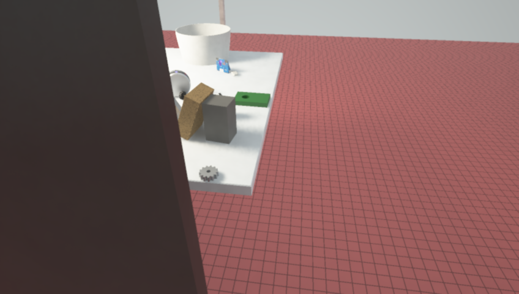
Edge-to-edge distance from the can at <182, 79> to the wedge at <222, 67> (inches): 8.5 inches
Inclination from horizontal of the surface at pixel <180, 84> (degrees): 90°
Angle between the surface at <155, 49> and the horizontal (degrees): 90°
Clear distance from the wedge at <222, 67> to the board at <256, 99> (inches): 8.5 inches
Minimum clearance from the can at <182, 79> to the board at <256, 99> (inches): 6.1 inches
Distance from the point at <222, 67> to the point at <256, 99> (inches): 12.8 inches
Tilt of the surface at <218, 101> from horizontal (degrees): 0°
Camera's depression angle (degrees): 34°
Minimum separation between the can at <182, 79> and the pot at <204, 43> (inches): 10.5 inches
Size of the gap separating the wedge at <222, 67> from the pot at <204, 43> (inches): 2.4 inches
